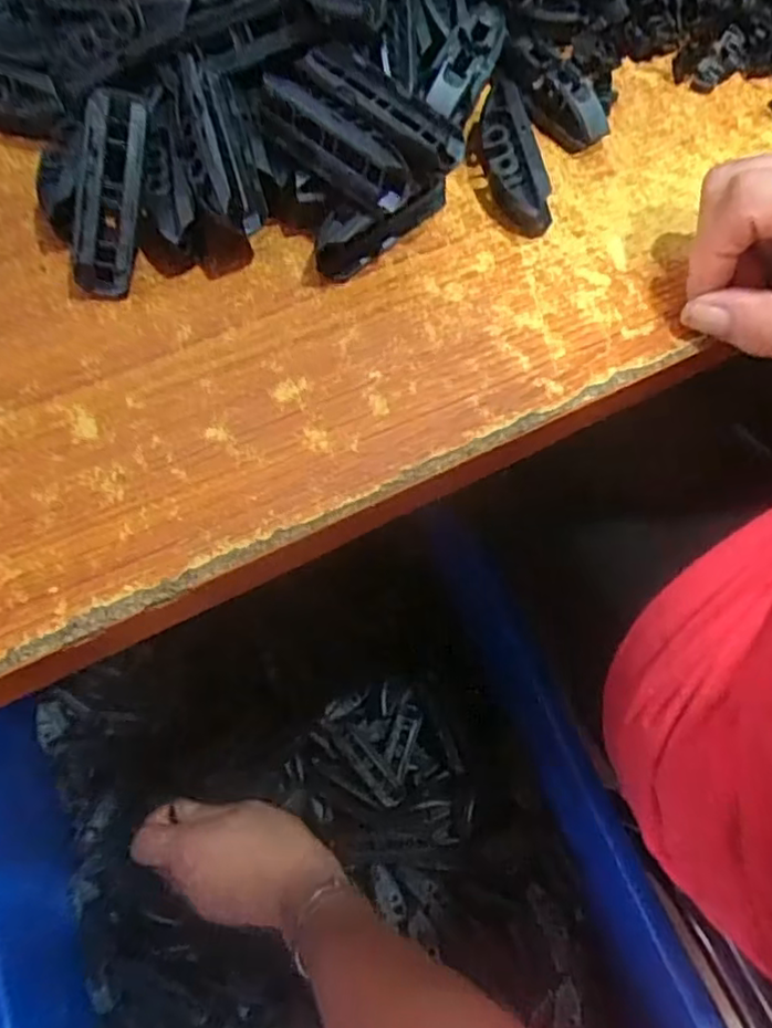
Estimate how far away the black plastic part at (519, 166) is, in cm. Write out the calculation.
Opposite edges: (491, 82), (542, 235)
Real size ~ 6.9 cm
Size in the image = sqrt((542 - 491)**2 + (235 - 82)**2) = 161 px
Focal length ~ 720 px
Distance = focal length * real size / size in the image = 720 * 6.9 / 161 = 30.9 cm
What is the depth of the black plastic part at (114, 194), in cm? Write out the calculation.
Opposite edges: (118, 90), (99, 298)
Real size ~ 7.9 cm
Size in the image = sqrt((118 - 99)**2 + (298 - 90)**2) = 209 px
Distance = focal length * real size / size in the image = 720 * 7.9 / 209 = 27.2 cm
